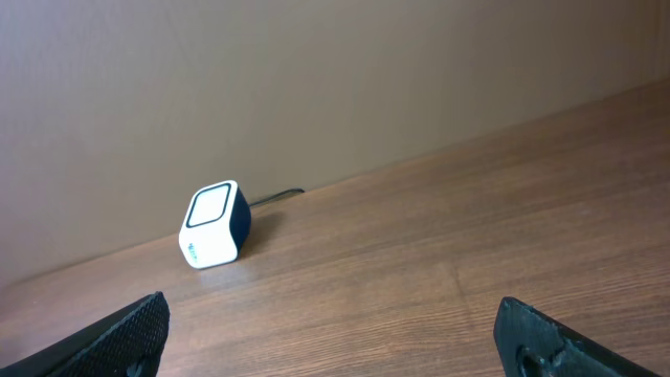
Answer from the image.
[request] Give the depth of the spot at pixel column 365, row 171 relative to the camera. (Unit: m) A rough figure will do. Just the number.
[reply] 0.63
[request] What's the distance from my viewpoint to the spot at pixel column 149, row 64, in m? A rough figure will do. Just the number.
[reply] 0.55
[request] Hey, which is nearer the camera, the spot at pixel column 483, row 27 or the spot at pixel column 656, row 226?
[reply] spot at pixel column 656, row 226
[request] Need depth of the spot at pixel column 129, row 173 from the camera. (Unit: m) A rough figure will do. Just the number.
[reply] 0.64
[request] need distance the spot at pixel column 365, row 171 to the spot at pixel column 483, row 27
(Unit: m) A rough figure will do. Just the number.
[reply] 0.29
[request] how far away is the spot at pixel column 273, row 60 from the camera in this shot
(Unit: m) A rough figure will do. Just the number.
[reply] 0.54
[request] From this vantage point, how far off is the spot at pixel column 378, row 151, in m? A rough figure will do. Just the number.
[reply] 0.61
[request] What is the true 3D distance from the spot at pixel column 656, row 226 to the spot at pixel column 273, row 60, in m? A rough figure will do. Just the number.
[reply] 0.51
